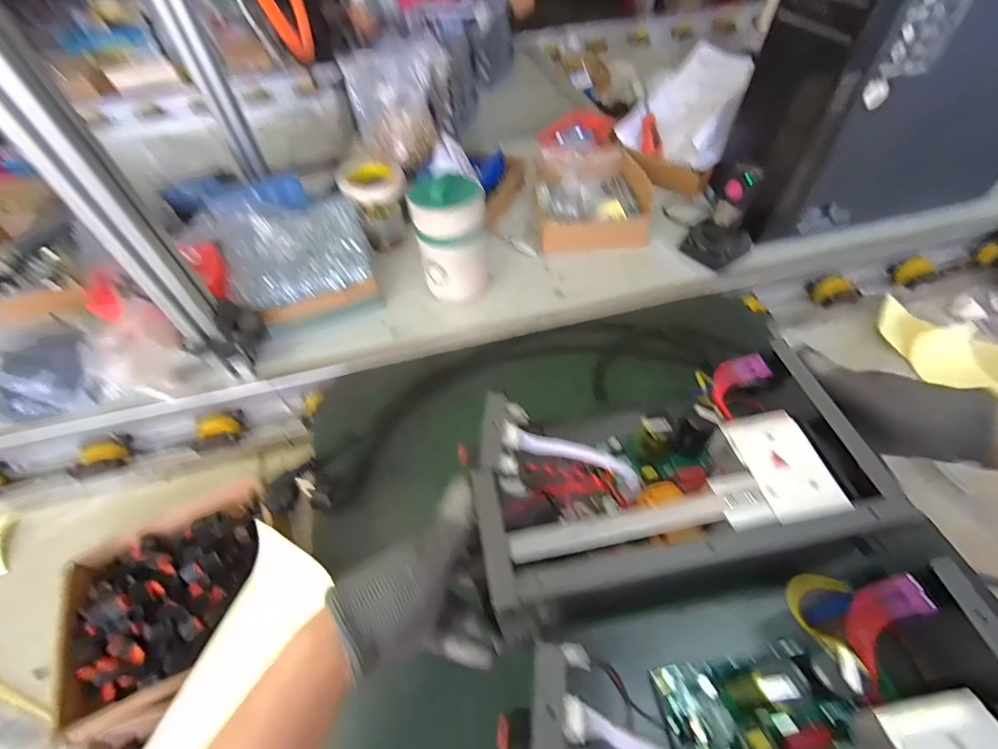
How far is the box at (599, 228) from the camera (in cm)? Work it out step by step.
Edge pixels: (535, 200), (653, 200)
Real size ≈ 20.3 cm
Size in pixels = 653 − 535 = 118 px
Focal length ≈ 450 px
Depth = focal length × real size / size in pixels = 450 × 20.3 / 118 = 77.4 cm
